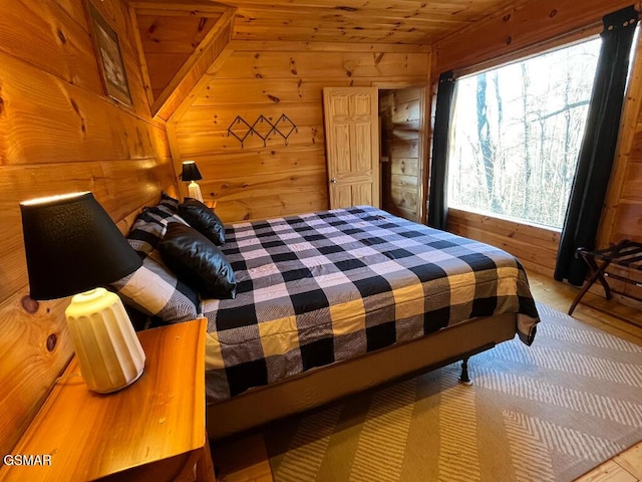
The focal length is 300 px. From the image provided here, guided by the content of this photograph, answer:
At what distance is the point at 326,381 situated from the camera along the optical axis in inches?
52.7

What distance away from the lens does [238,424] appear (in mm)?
1234

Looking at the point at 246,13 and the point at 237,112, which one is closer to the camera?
the point at 246,13

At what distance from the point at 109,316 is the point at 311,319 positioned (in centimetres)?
73

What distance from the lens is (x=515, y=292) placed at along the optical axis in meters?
1.59

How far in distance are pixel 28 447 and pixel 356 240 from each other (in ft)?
5.70

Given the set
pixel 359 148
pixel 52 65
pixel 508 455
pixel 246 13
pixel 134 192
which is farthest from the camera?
pixel 359 148

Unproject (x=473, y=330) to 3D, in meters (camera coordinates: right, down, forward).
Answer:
(0.82, 0.48, 1.60)

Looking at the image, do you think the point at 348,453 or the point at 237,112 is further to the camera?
the point at 237,112

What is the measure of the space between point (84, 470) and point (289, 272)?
1.10 metres

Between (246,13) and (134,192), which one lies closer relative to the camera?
(134,192)

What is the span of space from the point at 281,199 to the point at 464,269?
2.77 metres

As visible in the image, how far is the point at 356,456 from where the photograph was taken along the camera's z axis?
137cm

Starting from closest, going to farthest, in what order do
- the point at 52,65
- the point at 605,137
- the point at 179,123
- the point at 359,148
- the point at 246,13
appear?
the point at 52,65 → the point at 605,137 → the point at 246,13 → the point at 179,123 → the point at 359,148

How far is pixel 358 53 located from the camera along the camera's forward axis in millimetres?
3707

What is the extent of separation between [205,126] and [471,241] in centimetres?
307

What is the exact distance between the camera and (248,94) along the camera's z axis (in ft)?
11.3

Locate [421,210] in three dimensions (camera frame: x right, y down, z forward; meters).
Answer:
(1.51, -0.46, 4.43)

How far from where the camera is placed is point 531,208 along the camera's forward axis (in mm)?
3082

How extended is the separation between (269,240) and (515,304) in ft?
5.29

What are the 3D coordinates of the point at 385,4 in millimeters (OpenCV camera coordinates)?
(592, -2163, 2713)

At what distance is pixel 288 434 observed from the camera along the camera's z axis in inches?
59.2

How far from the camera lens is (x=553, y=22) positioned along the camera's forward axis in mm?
2527
